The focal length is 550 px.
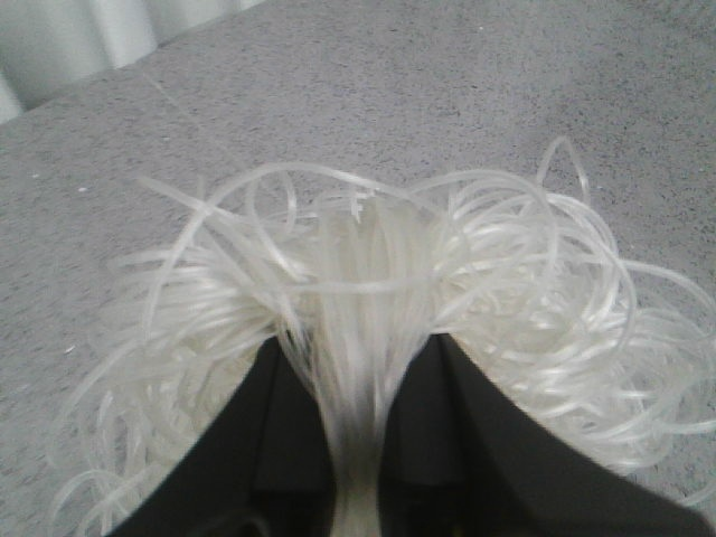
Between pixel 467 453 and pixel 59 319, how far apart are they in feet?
1.018

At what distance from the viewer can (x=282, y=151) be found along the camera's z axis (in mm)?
411

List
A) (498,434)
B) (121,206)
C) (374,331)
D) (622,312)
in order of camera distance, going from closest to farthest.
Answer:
(498,434) → (374,331) → (622,312) → (121,206)

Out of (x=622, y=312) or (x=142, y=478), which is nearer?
(x=622, y=312)

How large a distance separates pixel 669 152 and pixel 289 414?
440mm

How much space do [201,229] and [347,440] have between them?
0.102 meters

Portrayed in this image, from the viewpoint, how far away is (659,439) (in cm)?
29.3

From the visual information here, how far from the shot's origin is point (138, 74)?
0.451 meters

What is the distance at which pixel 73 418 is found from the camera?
0.293m

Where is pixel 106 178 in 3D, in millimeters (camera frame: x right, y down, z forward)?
(-177, -46, 387)

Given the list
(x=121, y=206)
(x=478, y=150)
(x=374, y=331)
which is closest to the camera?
(x=374, y=331)

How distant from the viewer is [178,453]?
14.4 centimetres

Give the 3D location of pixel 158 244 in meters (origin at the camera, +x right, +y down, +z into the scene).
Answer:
(-0.130, 0.001, 0.358)

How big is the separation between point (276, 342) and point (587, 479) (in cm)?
6.0

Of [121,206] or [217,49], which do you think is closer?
[121,206]

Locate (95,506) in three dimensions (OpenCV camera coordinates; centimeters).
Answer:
(-12.7, 12.7, 26.8)

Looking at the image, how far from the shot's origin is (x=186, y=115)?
1.401 ft

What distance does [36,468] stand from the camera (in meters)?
0.278

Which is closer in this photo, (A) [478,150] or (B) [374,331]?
(B) [374,331]

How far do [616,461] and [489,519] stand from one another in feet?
0.387

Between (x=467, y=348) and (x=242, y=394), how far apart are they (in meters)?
0.062

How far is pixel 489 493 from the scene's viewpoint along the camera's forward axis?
7.0 centimetres

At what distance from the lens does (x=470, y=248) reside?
0.139 m
